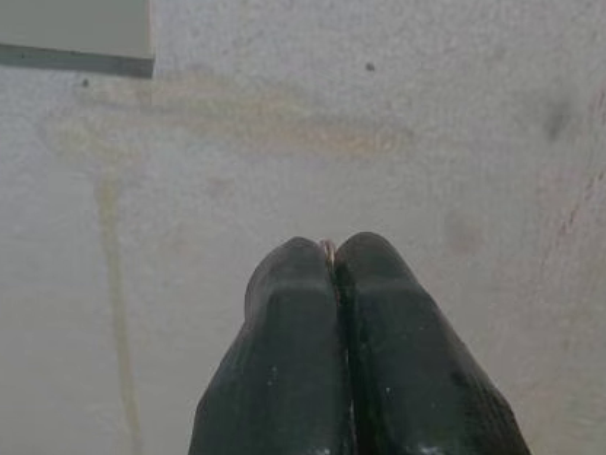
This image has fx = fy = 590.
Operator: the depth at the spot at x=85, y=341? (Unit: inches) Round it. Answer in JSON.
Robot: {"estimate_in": 14}
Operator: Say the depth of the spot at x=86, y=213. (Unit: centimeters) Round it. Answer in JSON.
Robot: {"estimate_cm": 31}
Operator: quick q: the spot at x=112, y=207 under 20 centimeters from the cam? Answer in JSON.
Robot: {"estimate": false}
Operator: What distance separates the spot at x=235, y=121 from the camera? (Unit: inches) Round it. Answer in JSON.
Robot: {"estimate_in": 11}
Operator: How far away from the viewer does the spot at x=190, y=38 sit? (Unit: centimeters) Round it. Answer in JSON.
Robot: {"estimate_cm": 25}
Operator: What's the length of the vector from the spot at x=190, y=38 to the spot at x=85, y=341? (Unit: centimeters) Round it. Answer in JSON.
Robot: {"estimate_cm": 20}
